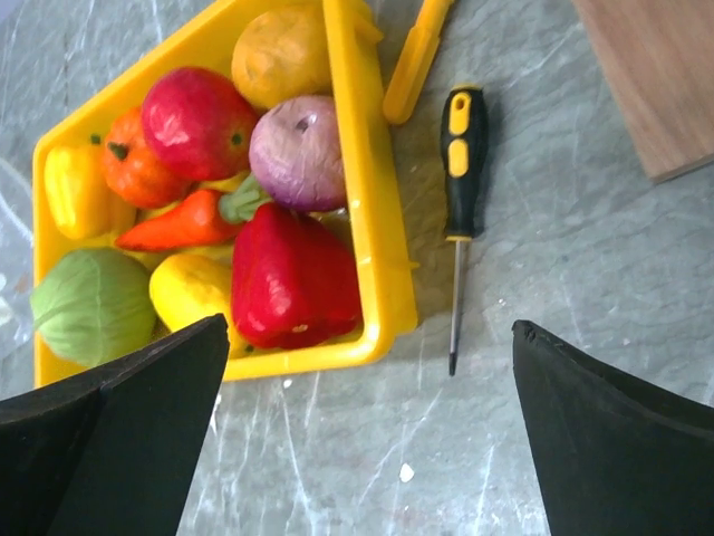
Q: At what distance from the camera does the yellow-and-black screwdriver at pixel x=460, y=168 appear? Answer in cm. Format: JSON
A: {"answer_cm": 25.3}
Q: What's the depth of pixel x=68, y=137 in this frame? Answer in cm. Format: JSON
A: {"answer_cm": 44.5}
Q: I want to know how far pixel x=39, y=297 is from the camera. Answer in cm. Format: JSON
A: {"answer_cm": 38.7}
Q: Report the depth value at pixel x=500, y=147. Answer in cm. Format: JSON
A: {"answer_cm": 26.3}
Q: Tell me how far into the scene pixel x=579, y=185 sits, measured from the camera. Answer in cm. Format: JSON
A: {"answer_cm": 23.7}
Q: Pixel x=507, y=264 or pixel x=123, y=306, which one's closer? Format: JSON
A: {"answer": "pixel x=507, y=264"}
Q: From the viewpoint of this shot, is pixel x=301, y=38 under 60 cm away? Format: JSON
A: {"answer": true}
